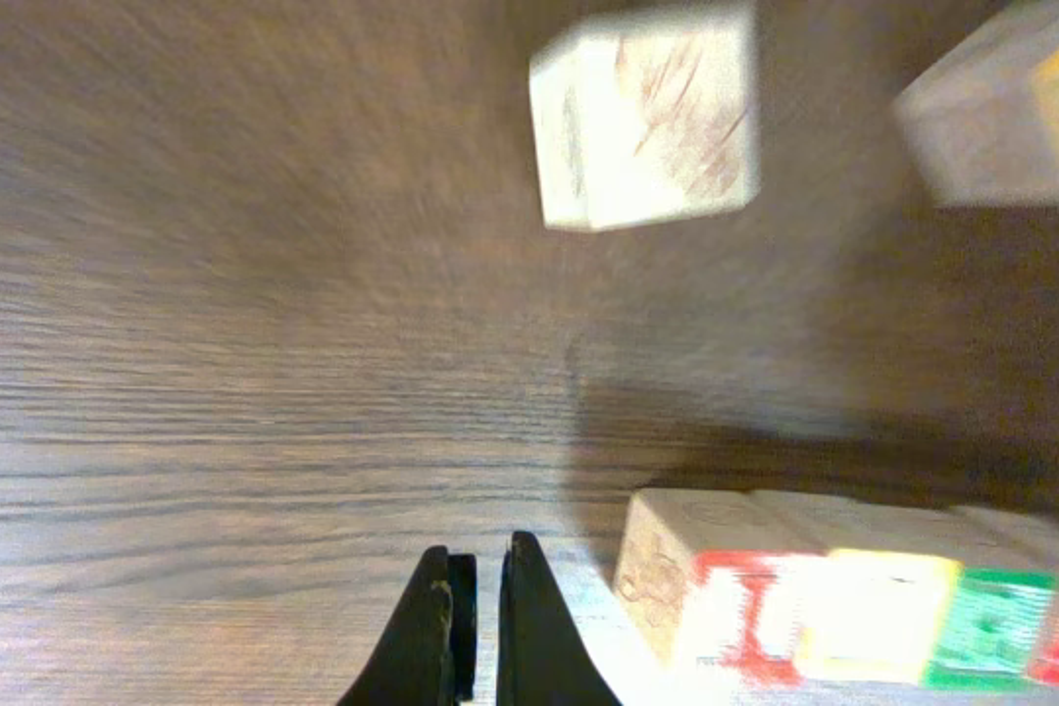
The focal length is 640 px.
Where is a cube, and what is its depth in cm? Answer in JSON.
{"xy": [712, 567], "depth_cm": 12.3}
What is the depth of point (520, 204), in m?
0.131
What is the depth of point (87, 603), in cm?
13.5
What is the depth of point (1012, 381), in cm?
16.2
